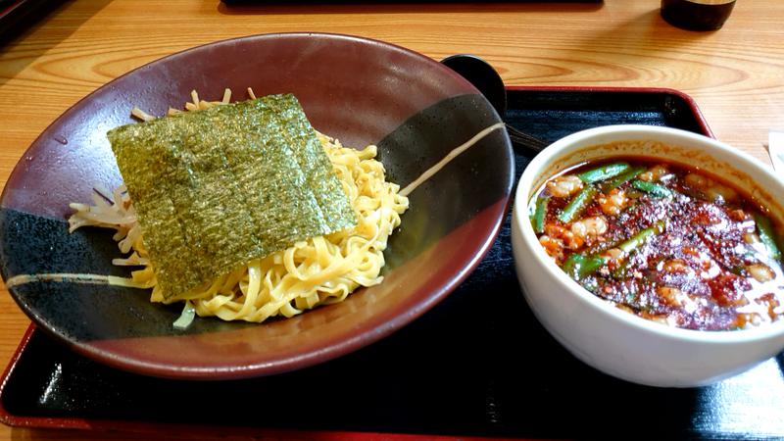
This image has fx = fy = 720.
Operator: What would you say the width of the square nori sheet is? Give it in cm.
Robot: 9.8cm
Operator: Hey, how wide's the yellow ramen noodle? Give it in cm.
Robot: 13.9cm
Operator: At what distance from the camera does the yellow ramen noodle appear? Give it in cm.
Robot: 34.9cm
